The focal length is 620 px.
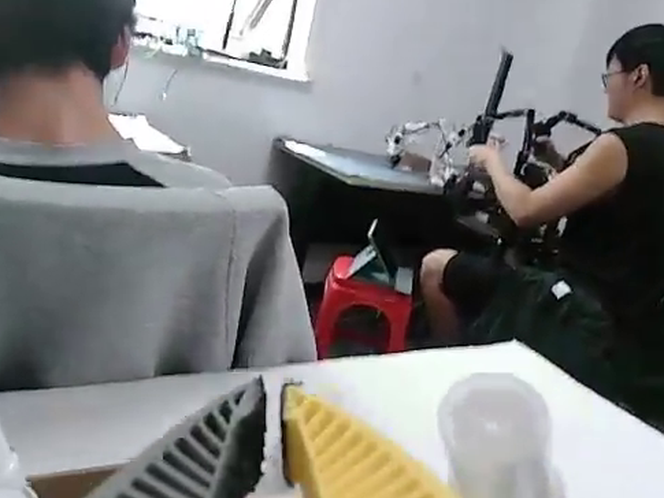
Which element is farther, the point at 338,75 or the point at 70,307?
the point at 338,75

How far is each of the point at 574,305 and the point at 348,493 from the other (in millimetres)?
1510

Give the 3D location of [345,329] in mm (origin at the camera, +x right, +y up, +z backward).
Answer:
(43, -254, -1950)

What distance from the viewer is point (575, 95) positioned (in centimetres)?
318.6

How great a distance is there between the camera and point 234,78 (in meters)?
2.564

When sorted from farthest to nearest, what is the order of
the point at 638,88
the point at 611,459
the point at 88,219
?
the point at 638,88 → the point at 611,459 → the point at 88,219

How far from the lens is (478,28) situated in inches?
120.67

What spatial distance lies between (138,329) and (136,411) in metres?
0.080

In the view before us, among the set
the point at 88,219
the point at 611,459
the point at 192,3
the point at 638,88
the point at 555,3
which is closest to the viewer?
the point at 88,219

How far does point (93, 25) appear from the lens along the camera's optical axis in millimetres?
612

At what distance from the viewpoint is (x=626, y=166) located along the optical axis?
1.578 meters

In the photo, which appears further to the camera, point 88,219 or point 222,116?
point 222,116

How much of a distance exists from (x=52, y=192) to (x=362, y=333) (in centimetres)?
152.5

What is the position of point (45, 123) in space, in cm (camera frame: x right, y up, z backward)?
(-28.1, 12.3, -60.6)

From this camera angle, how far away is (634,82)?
169.2 centimetres

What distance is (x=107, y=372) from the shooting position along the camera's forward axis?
0.580m

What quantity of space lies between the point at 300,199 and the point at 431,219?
1.857 feet

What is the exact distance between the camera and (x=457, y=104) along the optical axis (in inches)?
123.23

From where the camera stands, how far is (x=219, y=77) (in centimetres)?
253.3

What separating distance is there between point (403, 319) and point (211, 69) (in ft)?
4.403

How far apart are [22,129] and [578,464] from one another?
0.654 metres

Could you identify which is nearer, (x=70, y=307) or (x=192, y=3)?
(x=70, y=307)

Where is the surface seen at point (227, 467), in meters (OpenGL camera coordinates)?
(-0.017, -0.036, -0.100)
